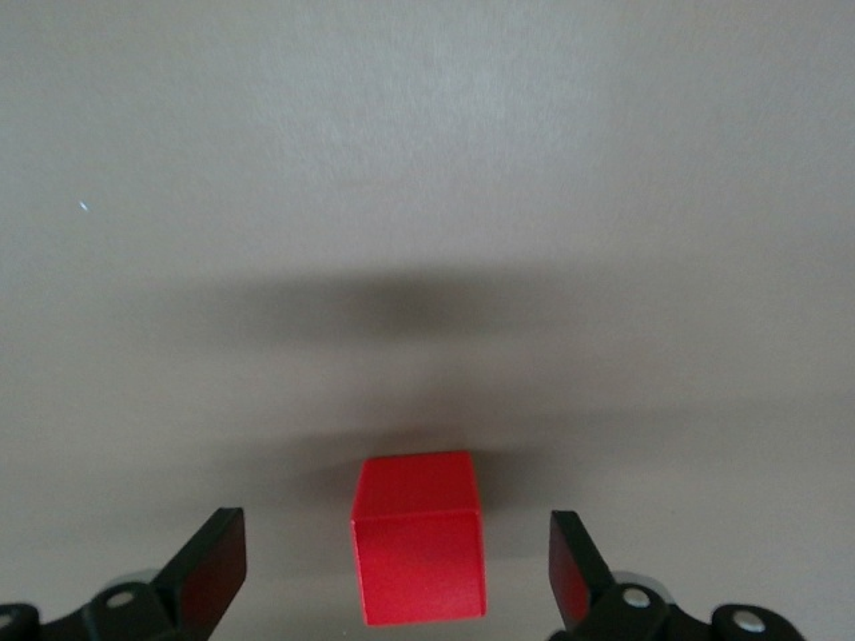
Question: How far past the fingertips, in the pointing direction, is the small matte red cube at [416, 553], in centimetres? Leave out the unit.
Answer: 2.6

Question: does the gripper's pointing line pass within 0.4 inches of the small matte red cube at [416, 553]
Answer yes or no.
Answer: No

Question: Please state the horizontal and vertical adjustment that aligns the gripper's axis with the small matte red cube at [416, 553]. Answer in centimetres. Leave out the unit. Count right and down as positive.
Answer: 0.4, 2.5

